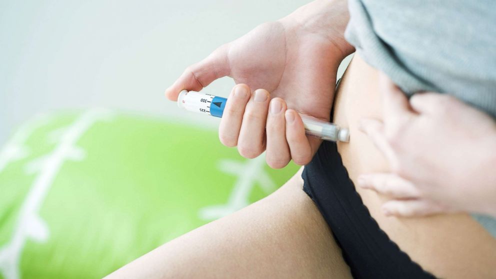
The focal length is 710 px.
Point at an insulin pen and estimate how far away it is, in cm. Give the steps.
Location: (219, 105)
Endpoints: (177, 97), (348, 135)
Size in the image = sqrt((348 - 177)^2 + (135 - 97)^2) = 175 px
Real size: about 14.3 cm
Distance from the camera = focal length * real size / size in the image = 710 * 14.3 / 175 = 58.0 cm
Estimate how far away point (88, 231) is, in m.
0.793
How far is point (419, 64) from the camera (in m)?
0.454
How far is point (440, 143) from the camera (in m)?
0.435
